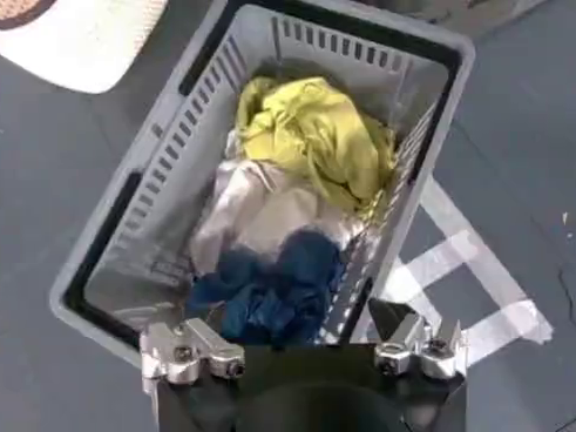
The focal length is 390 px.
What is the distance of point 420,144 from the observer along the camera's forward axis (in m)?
0.395

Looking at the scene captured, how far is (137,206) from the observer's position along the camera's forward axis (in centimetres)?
42.7

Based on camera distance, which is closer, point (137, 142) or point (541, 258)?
point (137, 142)

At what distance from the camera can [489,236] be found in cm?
56.9

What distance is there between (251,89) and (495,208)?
0.393 meters

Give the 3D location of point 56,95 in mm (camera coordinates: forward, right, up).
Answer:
(716, -436, 227)

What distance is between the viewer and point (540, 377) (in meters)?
0.522

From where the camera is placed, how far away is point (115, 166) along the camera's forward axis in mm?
667

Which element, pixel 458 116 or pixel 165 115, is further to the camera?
pixel 458 116

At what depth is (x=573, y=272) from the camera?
21.39 inches

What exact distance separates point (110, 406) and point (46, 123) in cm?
51.2

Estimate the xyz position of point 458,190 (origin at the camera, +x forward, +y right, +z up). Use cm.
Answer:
(58.9, 25.7, 3.8)

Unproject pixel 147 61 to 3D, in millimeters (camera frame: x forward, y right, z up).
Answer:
(702, -258, 283)

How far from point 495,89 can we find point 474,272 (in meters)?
0.293

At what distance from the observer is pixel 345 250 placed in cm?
54.5

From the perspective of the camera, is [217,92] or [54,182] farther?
[54,182]

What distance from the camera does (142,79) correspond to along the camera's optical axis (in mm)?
696

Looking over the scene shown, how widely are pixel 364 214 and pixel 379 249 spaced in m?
0.152

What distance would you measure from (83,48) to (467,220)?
0.655m

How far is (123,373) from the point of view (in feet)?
1.923

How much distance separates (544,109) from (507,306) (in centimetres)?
30.8
